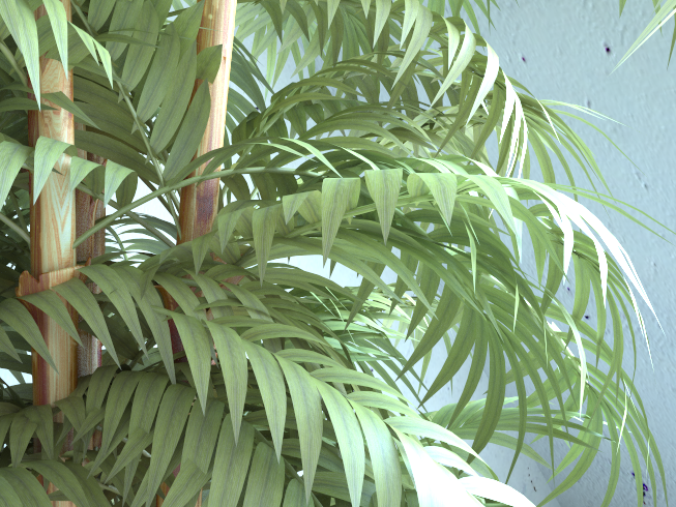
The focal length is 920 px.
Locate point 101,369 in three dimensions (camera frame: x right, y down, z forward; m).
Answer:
(-0.13, 0.06, 0.51)

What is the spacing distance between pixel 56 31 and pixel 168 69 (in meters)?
0.13

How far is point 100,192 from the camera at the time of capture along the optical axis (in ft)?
1.72

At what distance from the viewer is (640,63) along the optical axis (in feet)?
4.50

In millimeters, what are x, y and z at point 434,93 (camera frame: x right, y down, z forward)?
(81, -134, 766)

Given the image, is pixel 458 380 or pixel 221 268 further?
pixel 458 380

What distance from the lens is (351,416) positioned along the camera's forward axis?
411 millimetres

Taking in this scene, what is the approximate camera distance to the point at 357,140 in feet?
2.09

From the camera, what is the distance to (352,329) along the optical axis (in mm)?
699

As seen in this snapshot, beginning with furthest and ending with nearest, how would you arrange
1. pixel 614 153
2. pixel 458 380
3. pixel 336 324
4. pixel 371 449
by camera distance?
pixel 458 380, pixel 614 153, pixel 336 324, pixel 371 449

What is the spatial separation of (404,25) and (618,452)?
0.35 meters

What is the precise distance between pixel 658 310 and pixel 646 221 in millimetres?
210

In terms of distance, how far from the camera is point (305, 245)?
501 millimetres

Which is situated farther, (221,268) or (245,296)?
(221,268)

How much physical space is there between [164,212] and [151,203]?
31 mm

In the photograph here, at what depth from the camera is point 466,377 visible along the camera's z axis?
2.23m

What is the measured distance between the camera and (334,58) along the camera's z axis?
27.1 inches

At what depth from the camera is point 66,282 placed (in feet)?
1.60

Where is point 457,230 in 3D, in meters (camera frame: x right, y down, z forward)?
(0.07, -0.01, 0.57)

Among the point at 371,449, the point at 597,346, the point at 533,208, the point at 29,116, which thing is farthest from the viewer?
the point at 597,346

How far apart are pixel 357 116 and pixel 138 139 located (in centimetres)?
18

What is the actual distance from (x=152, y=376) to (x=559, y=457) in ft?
6.42

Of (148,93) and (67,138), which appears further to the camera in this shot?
(148,93)
